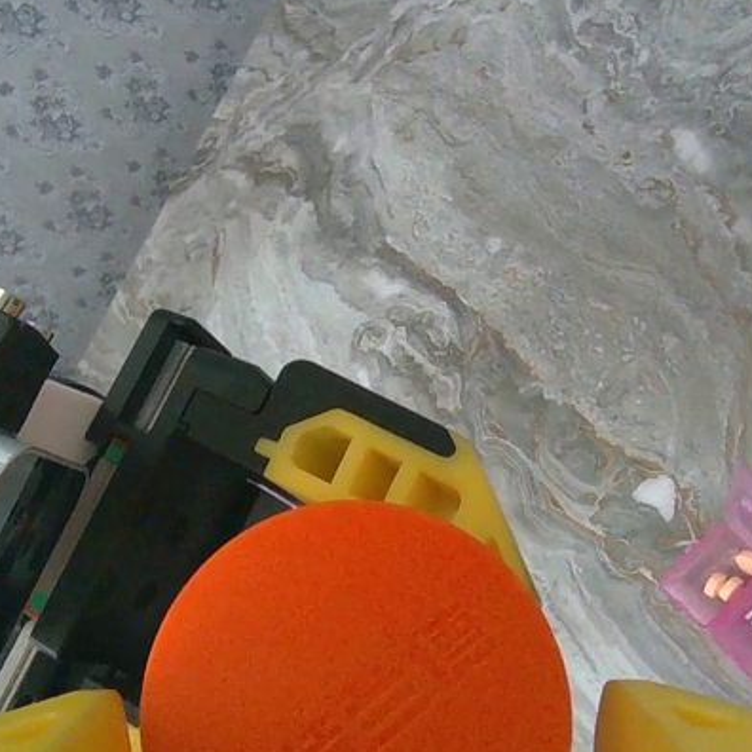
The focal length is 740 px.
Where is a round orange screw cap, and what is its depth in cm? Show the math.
Location: (357, 703)
Edges: (143, 697), (568, 697)
Span in pixels = 568 - 143 = 425 px
True span ≈ 4.8 cm
Distance from the camera = focal length * true span / span in pixels = 740 * 4.8 / 425 = 8.4 cm
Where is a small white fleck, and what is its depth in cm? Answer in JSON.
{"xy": [658, 490], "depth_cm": 34.8}
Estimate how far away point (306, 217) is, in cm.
55.4
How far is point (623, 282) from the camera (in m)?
0.383
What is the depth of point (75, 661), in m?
0.155
